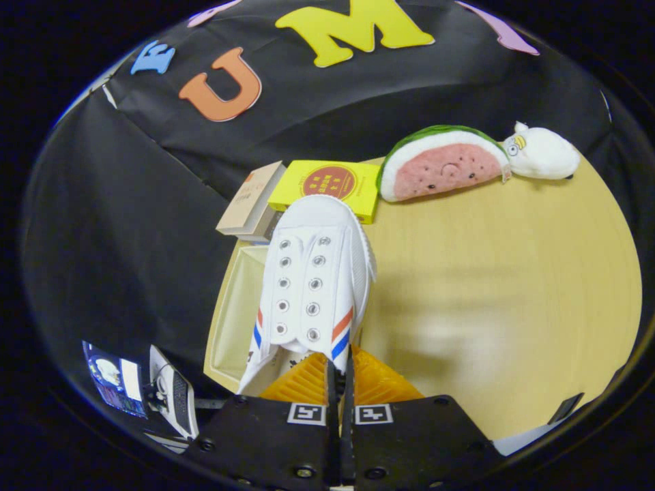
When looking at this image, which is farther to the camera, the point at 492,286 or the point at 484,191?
the point at 484,191

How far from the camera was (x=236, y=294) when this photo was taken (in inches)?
15.27

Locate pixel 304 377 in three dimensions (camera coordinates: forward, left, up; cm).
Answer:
(9.4, 1.4, -7.8)

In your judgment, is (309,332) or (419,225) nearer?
(309,332)

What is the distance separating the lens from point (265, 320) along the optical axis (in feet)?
0.428

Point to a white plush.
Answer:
[543, 155]

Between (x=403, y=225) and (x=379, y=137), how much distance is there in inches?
15.06

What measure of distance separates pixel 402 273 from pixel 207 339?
1.042 m

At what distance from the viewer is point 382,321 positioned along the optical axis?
358 mm

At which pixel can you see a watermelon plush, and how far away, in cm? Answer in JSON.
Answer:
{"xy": [440, 170], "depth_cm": 37.6}

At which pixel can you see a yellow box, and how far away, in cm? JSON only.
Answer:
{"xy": [328, 186], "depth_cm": 53.3}

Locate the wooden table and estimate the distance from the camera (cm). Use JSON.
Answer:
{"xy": [505, 286], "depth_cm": 27.3}

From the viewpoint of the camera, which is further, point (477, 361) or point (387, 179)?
point (387, 179)

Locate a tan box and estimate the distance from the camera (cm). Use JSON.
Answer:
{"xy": [252, 201], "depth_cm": 59.3}

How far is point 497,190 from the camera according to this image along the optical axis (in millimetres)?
372

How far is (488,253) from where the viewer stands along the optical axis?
0.323 m

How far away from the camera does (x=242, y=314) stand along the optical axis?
15.28 inches

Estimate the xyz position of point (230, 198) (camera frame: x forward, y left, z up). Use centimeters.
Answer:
(100.1, 48.9, 27.1)

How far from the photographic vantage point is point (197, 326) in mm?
873

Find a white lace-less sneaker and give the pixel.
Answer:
(314, 279)

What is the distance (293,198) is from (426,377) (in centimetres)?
52.6

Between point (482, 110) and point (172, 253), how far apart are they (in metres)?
1.306

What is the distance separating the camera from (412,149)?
37.8 centimetres
